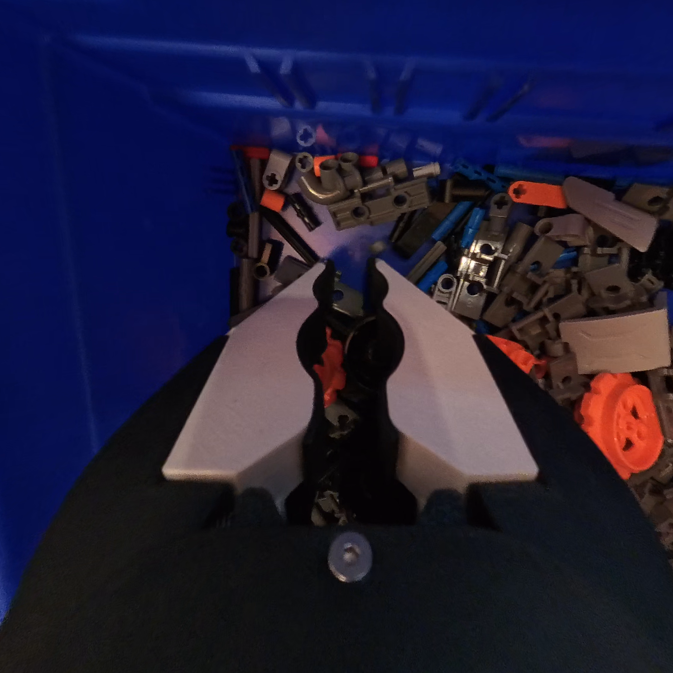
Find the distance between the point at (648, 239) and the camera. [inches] 5 inches.
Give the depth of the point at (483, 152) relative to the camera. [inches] 4 inches.
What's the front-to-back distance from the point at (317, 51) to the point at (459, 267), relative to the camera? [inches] 3 inches.
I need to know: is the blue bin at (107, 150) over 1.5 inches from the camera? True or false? True.
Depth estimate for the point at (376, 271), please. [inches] 5 inches.
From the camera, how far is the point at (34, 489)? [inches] 3 inches.
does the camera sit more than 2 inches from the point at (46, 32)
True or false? True.
